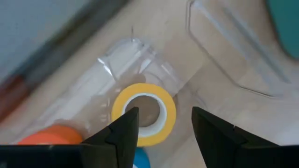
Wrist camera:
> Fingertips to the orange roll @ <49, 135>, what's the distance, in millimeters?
Approximately 110 mm.
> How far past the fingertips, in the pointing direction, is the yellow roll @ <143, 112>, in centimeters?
Approximately 5.1 cm.
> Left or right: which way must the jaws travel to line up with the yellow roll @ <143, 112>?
Left.
